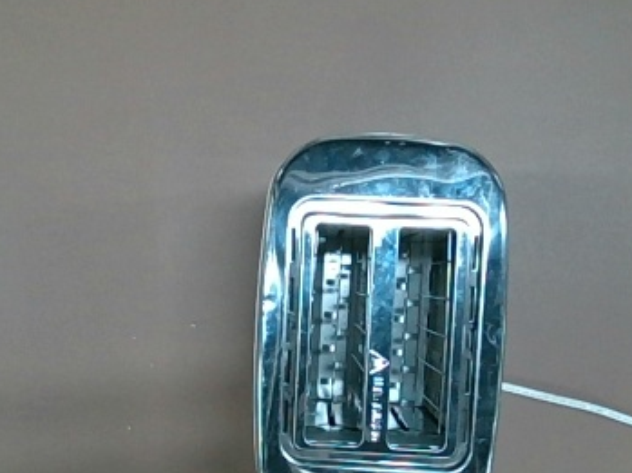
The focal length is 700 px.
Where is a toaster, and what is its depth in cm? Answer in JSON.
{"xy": [379, 345], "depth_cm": 43.5}
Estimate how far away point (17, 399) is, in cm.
63.1
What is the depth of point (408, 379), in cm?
53.0
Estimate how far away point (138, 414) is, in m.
0.627
